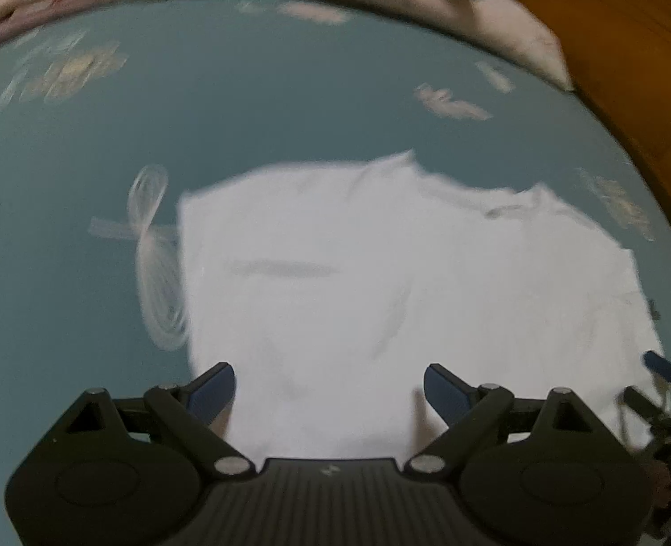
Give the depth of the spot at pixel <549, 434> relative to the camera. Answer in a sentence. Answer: The depth of the spot at pixel <549, 434> is 60 mm.
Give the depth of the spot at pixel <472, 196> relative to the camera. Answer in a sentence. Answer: The depth of the spot at pixel <472, 196> is 285 mm.
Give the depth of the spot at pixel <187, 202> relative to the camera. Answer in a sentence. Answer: The depth of the spot at pixel <187, 202> is 210 mm.
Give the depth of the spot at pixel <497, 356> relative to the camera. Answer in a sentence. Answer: The depth of the spot at pixel <497, 356> is 202 mm.
